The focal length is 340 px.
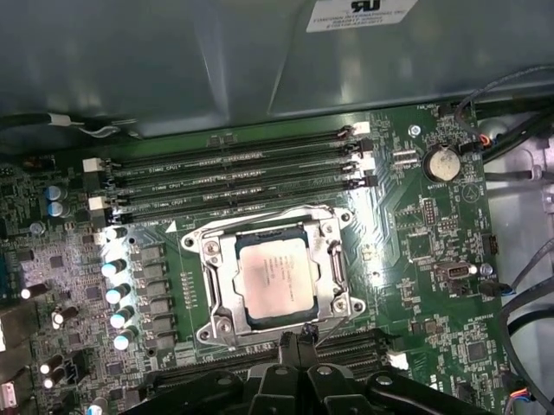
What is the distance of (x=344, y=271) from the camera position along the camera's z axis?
0.682 feet

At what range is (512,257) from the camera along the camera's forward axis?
0.786 feet

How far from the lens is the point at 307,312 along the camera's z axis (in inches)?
8.10

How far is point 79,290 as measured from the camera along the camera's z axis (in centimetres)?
19.7

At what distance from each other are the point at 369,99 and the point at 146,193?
0.139 metres

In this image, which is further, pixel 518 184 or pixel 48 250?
pixel 518 184

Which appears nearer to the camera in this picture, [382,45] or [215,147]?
[382,45]

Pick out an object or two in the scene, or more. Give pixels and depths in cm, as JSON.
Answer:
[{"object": "small silvery square cpu", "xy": [275, 278], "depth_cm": 20.0}]

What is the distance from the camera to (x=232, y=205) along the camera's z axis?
20.3 cm

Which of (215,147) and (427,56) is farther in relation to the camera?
(215,147)

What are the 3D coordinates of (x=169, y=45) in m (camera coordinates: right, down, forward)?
(-0.032, -0.051, 0.104)

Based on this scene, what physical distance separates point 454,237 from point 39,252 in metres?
0.252

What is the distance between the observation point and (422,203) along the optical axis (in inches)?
8.57

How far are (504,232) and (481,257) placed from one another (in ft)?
0.113

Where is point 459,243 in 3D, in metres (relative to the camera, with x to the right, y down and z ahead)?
(0.119, 0.020, 0.221)

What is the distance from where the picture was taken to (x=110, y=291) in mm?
190

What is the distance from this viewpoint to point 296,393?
0.092 metres

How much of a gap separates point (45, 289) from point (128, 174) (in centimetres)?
8.1
